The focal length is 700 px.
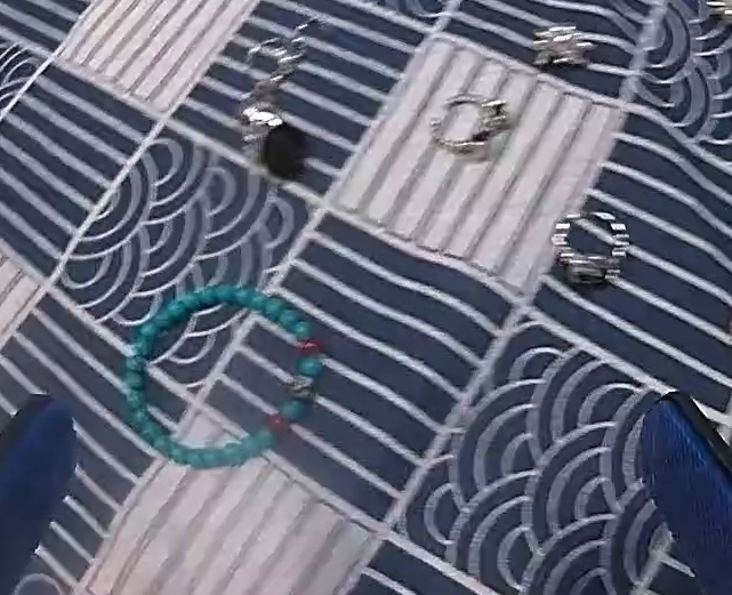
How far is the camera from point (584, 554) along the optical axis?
17.8 cm

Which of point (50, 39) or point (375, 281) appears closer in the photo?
point (375, 281)

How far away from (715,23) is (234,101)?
0.178m

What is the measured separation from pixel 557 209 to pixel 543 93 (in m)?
0.043

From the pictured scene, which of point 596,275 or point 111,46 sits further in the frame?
point 111,46

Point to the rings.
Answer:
[592, 247]

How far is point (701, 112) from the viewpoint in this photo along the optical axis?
20.8 centimetres

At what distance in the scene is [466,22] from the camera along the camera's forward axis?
0.234 metres

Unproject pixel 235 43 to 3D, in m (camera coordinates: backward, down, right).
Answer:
(-0.248, -0.095, -0.049)

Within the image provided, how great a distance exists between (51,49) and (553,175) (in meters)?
0.213

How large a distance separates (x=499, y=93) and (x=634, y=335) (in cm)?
9.2

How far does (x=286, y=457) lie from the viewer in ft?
0.654

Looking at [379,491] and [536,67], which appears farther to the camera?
[536,67]

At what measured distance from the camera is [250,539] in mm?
194

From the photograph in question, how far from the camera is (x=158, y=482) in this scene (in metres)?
0.203

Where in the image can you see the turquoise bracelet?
(220,390)

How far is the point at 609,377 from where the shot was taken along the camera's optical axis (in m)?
0.191

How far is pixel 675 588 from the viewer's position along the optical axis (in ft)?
0.557

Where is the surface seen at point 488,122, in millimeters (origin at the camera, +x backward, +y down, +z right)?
(-220, -56, 40)
